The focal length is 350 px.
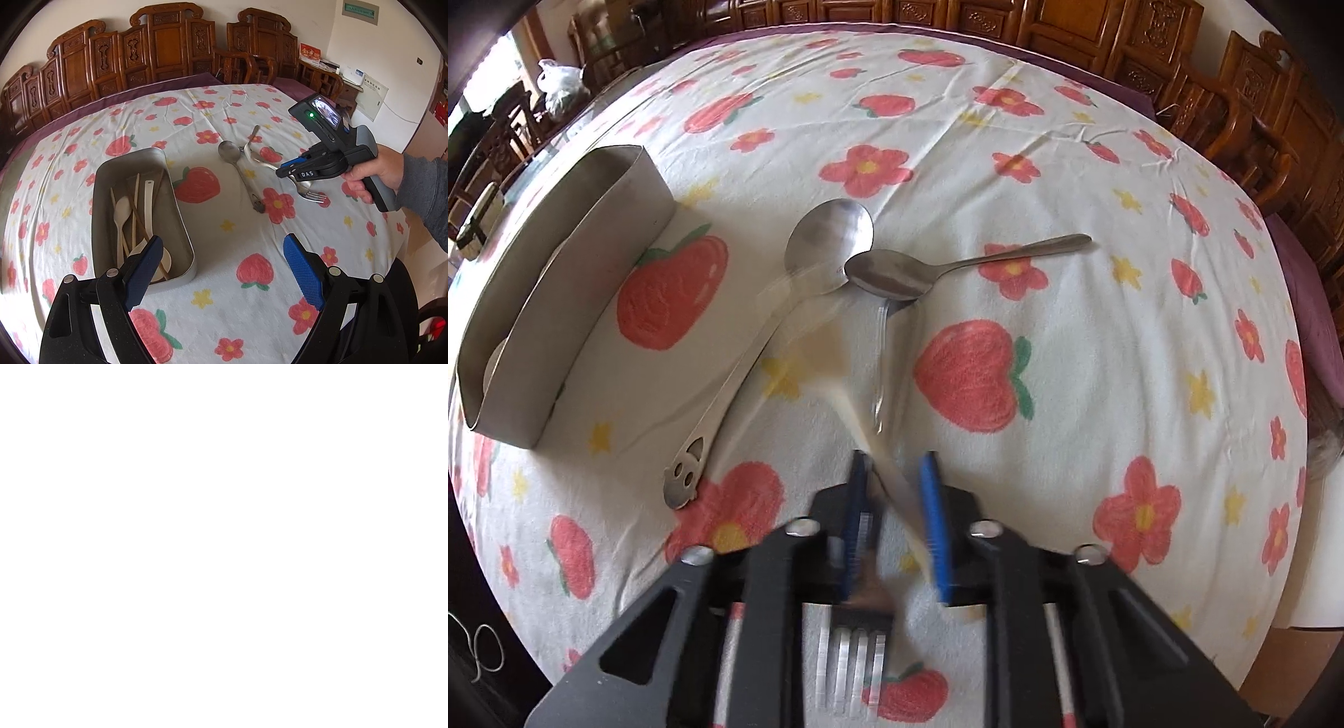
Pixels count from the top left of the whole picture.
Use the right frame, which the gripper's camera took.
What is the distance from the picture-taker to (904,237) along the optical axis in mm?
164

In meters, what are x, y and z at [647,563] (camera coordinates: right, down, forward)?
(-0.113, 0.085, 0.111)

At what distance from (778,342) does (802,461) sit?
0.053 m

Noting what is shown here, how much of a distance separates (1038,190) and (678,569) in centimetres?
24.6

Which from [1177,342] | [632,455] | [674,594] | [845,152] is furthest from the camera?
[845,152]

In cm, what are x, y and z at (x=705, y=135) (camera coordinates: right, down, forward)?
(-16.5, -21.3, 21.3)

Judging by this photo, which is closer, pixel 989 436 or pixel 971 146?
pixel 989 436

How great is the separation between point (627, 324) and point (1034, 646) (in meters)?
0.218

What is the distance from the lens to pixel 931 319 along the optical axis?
0.489ft

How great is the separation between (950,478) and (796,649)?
0.298ft

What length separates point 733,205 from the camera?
0.176 metres

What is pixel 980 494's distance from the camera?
125 millimetres

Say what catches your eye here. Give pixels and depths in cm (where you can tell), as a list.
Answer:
- large steel spoon (829,240): 14.9 cm
- tray (560,236)
- metal fork (851,661): 10.1 cm
- smaller spoon (896,272): 15.2 cm

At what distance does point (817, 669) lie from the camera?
0.327 ft

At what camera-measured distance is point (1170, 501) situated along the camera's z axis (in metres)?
0.120

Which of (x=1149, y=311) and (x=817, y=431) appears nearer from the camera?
(x=817, y=431)

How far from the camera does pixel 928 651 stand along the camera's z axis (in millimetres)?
104

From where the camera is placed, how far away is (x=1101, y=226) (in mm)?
173
